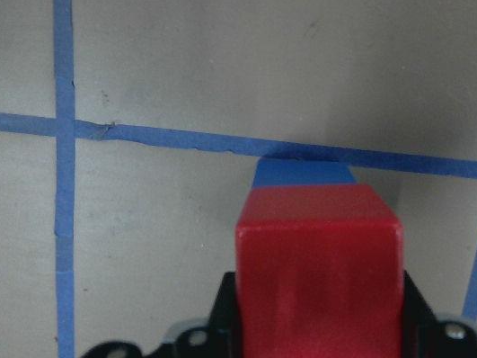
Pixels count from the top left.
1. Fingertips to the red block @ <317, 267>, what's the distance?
1.3 in
